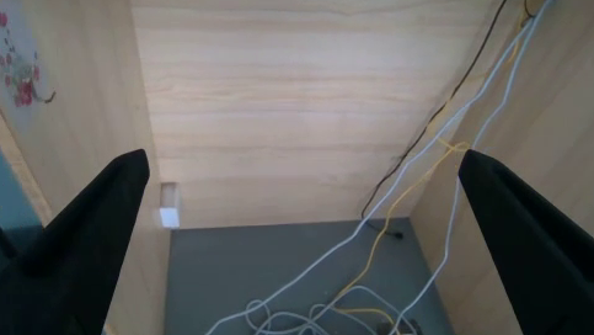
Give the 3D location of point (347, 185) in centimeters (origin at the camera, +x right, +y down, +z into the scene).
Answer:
(13.3, 5.5, 114.3)

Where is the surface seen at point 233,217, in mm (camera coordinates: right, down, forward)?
(-177, 143, 1146)

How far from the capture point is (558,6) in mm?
793

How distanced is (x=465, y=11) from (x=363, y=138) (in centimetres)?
34.0

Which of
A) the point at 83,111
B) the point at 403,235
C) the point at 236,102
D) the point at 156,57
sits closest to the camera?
the point at 83,111

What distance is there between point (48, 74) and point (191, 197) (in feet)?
2.399

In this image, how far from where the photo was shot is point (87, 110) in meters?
0.454

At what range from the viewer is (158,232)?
93.8 cm

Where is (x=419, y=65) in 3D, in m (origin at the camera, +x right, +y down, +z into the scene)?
(0.256, -0.208, 0.908)

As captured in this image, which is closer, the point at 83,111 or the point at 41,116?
the point at 41,116

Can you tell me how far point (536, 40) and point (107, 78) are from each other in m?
0.770

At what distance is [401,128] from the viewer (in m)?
1.028

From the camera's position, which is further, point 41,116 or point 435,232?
point 435,232

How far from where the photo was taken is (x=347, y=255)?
1176 mm

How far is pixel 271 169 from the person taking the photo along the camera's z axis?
1043 mm

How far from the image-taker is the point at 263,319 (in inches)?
40.53

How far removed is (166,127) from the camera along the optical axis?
891 millimetres

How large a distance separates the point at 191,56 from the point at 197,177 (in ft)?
1.083

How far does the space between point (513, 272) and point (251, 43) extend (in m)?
0.748

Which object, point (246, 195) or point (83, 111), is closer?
point (83, 111)

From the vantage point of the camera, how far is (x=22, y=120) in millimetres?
298

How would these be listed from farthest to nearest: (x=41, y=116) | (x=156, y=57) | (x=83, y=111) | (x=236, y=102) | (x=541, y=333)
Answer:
(x=236, y=102) → (x=156, y=57) → (x=83, y=111) → (x=41, y=116) → (x=541, y=333)

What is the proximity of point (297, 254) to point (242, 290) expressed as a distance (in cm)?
18.0
